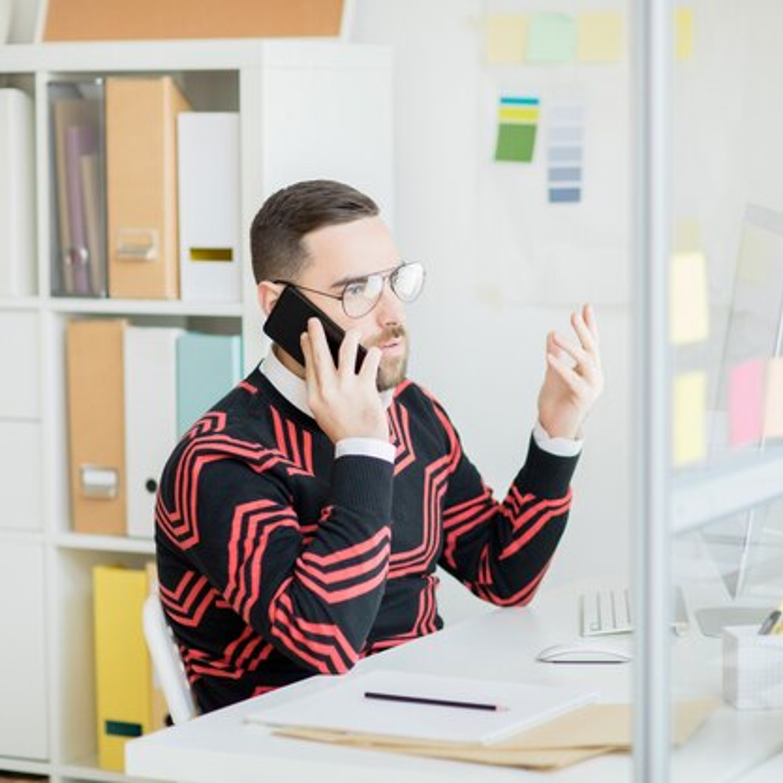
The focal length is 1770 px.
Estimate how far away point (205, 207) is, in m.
3.396
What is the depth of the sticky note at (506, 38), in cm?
354.9
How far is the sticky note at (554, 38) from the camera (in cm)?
349.8
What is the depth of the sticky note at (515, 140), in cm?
354.7
